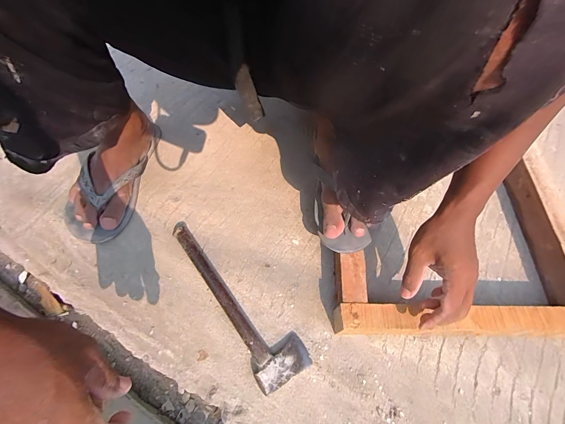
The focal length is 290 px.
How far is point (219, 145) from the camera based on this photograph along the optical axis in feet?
1.908

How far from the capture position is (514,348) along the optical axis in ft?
1.416

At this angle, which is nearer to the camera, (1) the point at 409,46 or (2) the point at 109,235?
(1) the point at 409,46

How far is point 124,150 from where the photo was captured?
478 mm

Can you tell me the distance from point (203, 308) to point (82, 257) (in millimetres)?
213

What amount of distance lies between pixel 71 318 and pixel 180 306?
0.166m

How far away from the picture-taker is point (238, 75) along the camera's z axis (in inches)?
14.31

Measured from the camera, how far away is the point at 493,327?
39.4 centimetres

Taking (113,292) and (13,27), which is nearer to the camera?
(13,27)

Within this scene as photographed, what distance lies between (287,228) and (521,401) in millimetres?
409

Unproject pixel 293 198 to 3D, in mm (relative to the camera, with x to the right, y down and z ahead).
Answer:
(20, -25, 535)

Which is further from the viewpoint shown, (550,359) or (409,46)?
(550,359)

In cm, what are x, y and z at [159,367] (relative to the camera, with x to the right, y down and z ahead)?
(-16.8, 21.3, 40.0)

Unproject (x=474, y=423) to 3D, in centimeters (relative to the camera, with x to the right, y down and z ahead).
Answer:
(25.7, 28.3, 39.0)

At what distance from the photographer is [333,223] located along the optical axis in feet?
1.405

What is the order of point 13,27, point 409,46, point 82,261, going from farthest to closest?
point 82,261, point 13,27, point 409,46

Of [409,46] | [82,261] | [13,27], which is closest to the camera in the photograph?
[409,46]

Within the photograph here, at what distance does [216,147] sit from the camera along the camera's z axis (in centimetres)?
57.7

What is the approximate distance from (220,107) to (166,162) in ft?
0.568

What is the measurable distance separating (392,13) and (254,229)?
0.396 m

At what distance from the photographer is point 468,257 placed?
0.333 m

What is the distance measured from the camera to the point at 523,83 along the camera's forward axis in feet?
0.429

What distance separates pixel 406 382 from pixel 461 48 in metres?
0.428
